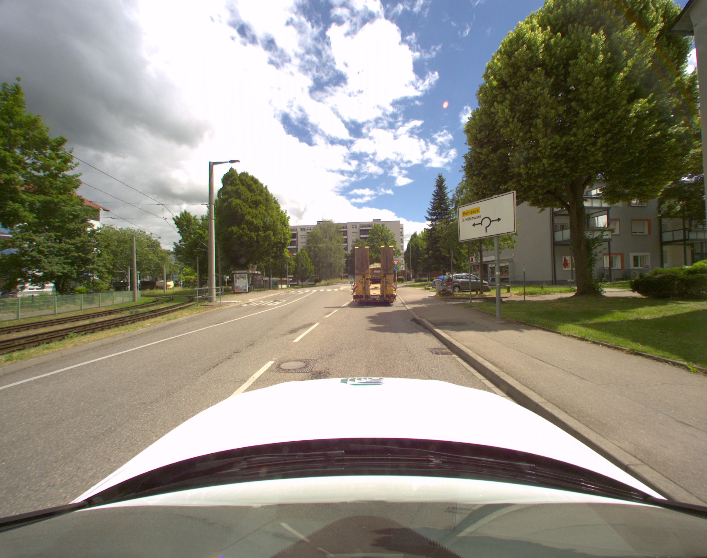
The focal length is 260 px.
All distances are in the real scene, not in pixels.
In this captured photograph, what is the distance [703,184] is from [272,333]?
14086 millimetres

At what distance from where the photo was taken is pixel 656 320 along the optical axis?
21.7 ft

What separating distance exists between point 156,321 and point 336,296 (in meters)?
14.6

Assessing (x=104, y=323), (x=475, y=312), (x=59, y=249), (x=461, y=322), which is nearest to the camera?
(x=461, y=322)

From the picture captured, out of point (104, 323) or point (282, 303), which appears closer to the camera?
point (104, 323)

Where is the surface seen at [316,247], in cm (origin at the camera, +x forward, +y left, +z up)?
(7998, 1273, 896)

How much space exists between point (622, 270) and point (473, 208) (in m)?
26.8

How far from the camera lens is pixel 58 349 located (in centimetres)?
595

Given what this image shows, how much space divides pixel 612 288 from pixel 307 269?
6013 cm

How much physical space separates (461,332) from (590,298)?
29.2 feet

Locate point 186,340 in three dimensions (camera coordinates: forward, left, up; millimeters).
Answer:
(6928, 4501, -1627)

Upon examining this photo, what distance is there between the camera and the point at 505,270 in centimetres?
3438

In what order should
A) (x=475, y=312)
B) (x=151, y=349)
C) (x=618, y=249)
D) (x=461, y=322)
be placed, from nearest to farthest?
(x=151, y=349) → (x=461, y=322) → (x=475, y=312) → (x=618, y=249)

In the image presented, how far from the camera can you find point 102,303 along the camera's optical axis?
2125cm

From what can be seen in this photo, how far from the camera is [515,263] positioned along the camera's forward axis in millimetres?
28270

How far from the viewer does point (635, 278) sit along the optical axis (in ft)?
38.3

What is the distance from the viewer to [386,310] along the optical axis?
42.7 ft

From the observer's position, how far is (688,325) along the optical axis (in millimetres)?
5920

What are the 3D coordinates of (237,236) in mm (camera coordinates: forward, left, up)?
(27202, 12471, 4198)

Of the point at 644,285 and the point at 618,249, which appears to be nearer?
the point at 644,285

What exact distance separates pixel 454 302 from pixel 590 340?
971cm

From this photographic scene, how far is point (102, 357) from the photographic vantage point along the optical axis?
17.8 ft

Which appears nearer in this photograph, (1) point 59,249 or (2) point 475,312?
(2) point 475,312
